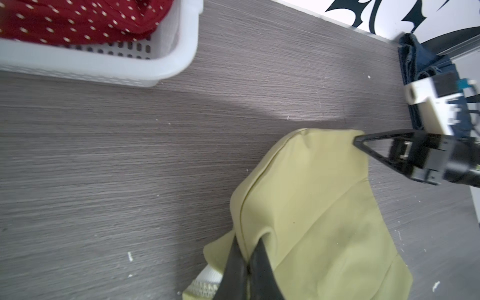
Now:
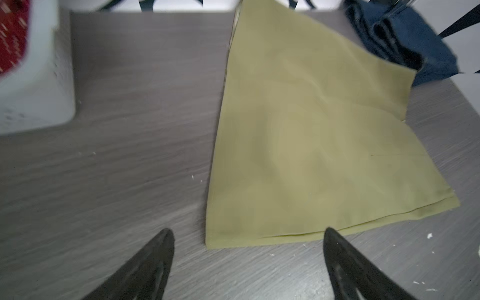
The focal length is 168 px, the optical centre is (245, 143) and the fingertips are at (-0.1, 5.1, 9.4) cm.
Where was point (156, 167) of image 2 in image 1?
[220, 152]
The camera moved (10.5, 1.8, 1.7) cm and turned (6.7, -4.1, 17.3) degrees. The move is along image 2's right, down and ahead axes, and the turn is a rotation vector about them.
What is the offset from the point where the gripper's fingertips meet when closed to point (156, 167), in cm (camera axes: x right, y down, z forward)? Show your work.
Match in image 1: (220, 152)
Lens distortion: small
With the camera's turn undone = (220, 152) rotated by (-6.7, 4.1, -17.3) degrees = (239, 177)
Shift in x = 239 − 156 = 83 px
Pixels from centre = 239 − 245 = -6 px
Depth = (focal length × move right − pixels from centre × move ahead) / shift = (168 × 10.5 − (-6) × 1.7) / 83 = (1764 − (-10.2)) / 83 = 1774.2 / 83 = 21.4 cm
Right of the camera ≈ -11.5 cm
Down from the camera ≈ 2.8 cm
From the fingertips = (right, down, depth) − fingertips = (-11.5, 2.8, 21.4) − (-0.1, 5.1, 9.4) = (-11.4, -2.3, 12.0) cm
Between the fingers? no
